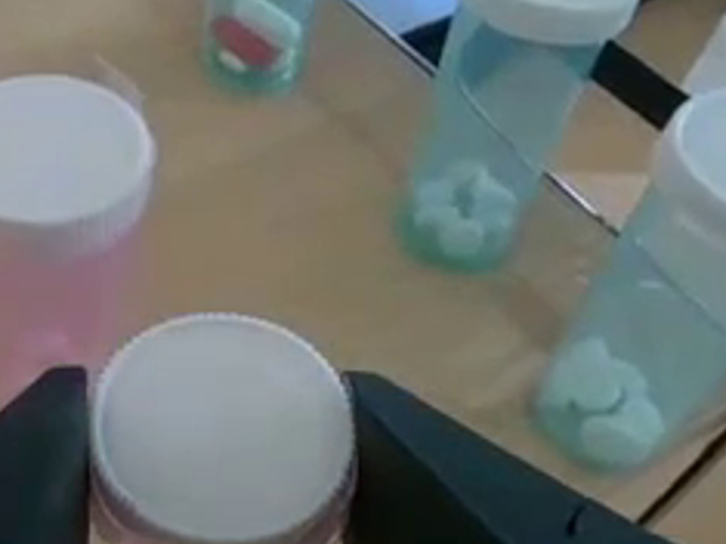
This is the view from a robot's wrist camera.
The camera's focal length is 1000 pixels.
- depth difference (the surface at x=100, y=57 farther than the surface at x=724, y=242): 0.083 m
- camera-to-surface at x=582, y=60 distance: 0.166 m
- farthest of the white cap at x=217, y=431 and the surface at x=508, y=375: the surface at x=508, y=375
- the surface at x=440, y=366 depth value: 0.186 m
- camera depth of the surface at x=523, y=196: 0.189 m
